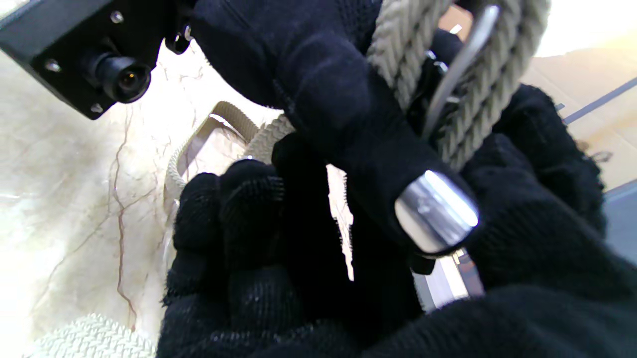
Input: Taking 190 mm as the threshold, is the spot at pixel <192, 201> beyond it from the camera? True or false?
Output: False.
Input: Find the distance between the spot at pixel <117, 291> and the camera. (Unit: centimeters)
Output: I'd say 17.8 cm.
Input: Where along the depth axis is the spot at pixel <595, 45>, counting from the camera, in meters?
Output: Looks like 0.393 m.
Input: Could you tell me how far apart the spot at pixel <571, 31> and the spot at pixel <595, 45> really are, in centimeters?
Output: Approximately 5.3 cm.
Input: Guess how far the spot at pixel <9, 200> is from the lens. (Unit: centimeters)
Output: 15.8 cm from the camera.
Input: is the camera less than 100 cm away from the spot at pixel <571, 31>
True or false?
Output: True.
